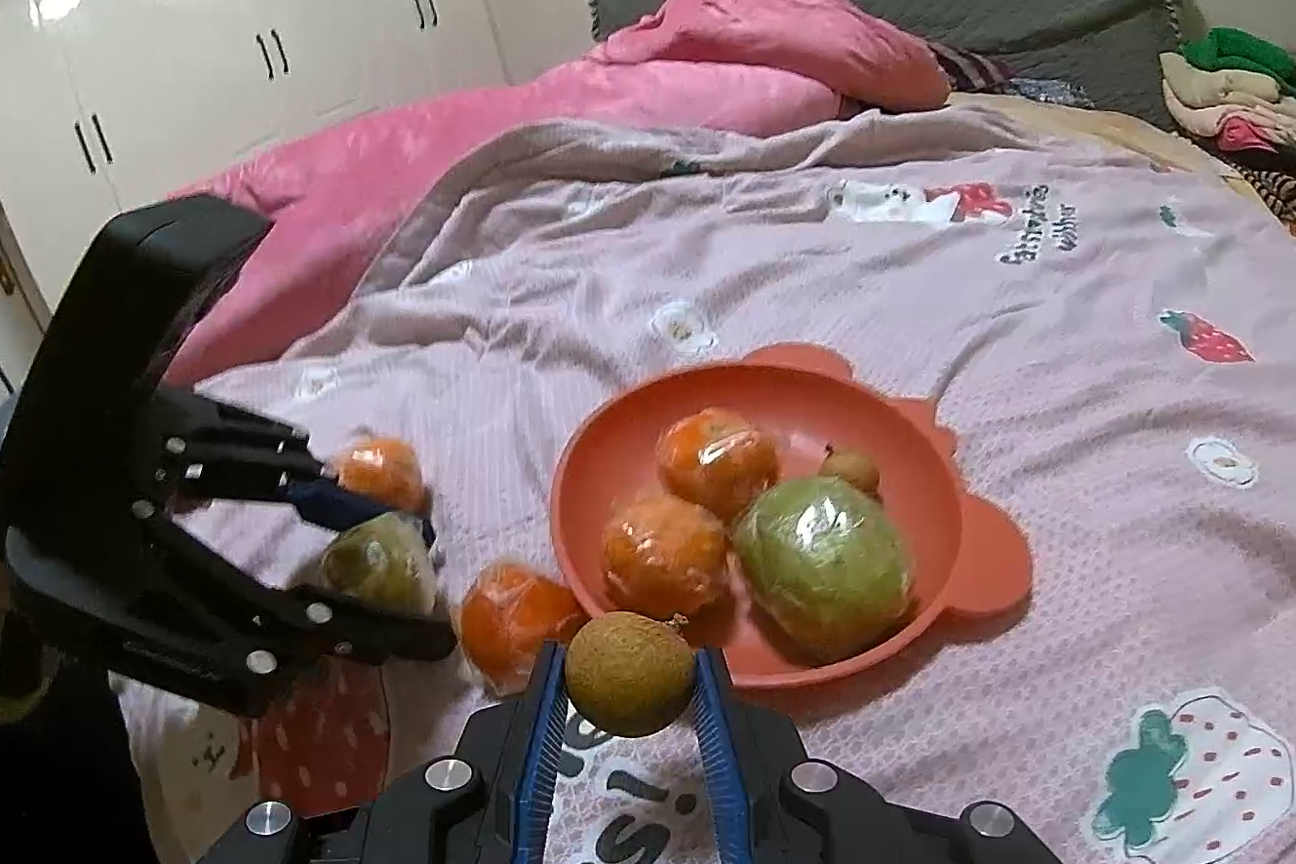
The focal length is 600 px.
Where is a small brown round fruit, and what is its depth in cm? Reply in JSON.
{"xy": [629, 673], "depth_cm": 10.7}
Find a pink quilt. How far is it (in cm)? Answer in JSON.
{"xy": [686, 88], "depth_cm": 54.9}
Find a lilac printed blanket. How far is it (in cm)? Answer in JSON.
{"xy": [1076, 478], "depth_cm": 17.3}
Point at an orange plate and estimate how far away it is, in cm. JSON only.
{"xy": [617, 449], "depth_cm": 23.6}
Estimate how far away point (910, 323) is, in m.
0.263
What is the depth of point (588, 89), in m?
0.512
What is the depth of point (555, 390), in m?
0.292
